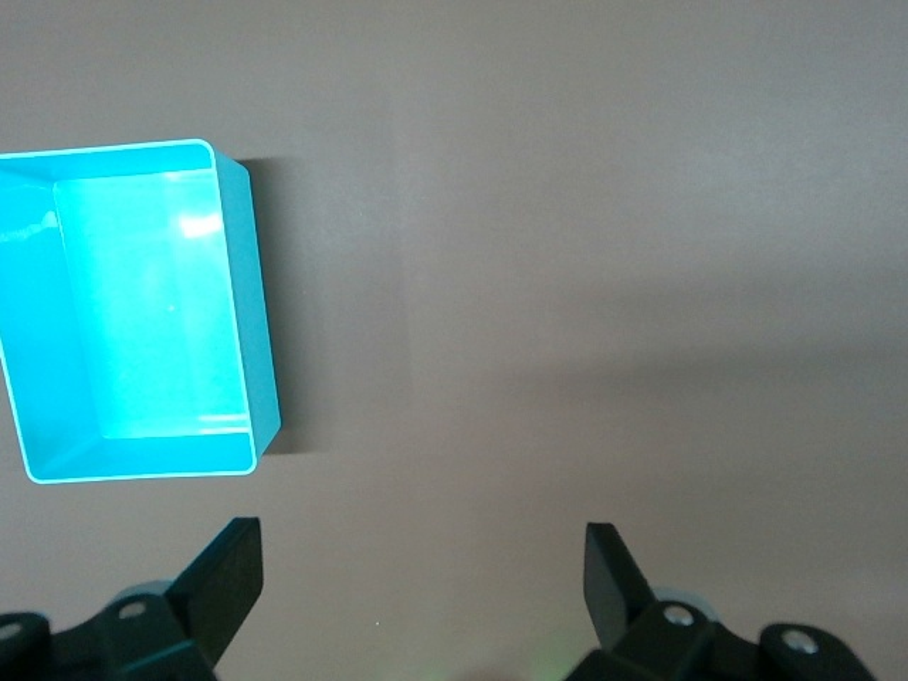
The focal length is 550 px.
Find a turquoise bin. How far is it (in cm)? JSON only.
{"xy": [136, 346], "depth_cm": 63.3}
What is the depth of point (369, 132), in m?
0.580
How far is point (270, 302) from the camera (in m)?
0.618
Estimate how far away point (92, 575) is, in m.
0.689
